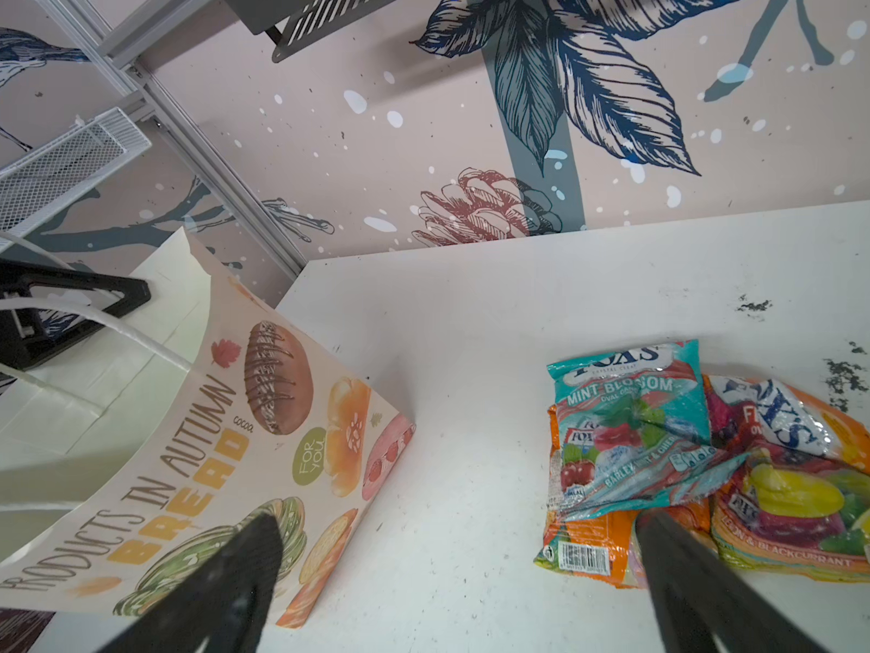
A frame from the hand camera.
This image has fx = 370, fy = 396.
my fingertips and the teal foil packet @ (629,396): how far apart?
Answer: 24.7cm.
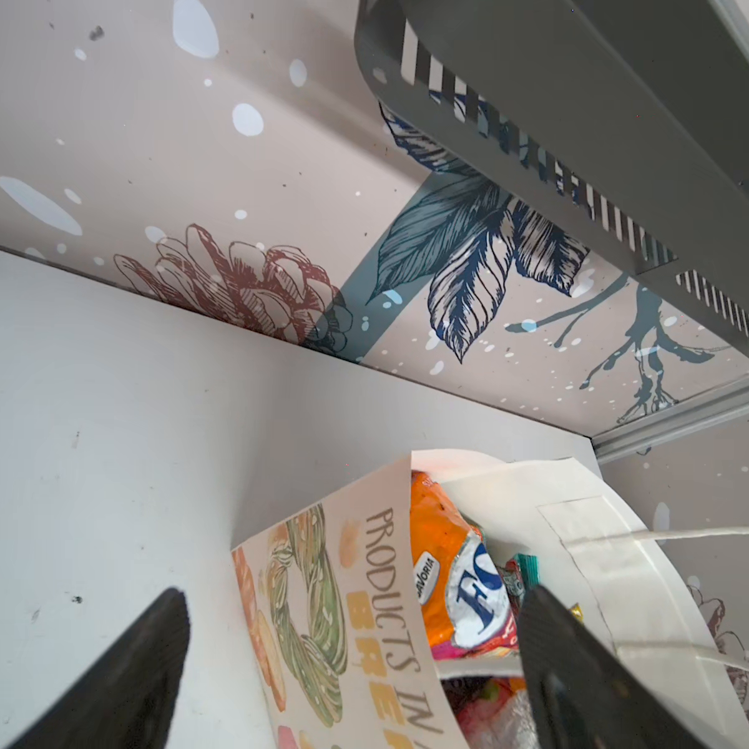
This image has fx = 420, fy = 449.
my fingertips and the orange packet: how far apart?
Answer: 10.7cm.
